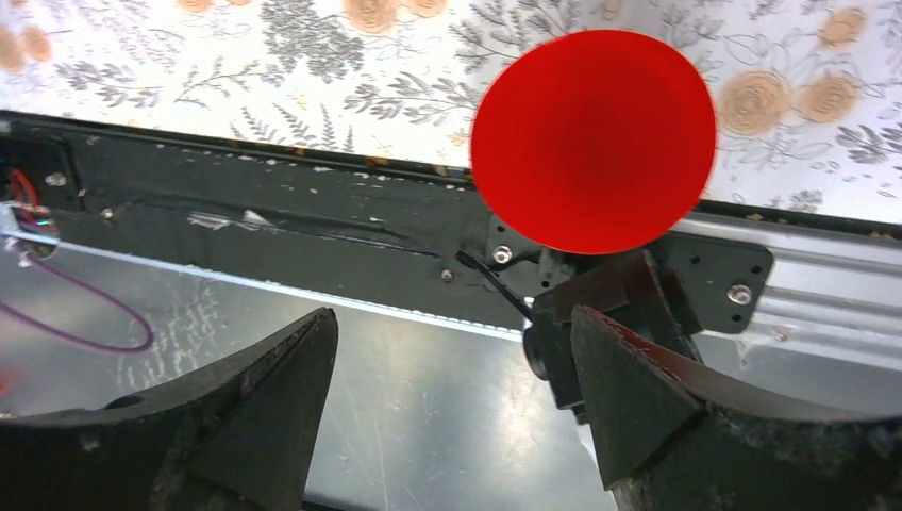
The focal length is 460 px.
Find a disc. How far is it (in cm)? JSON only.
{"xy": [593, 141], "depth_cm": 16.9}
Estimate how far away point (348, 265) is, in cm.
40.8
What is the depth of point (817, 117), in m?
0.281
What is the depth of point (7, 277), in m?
0.541
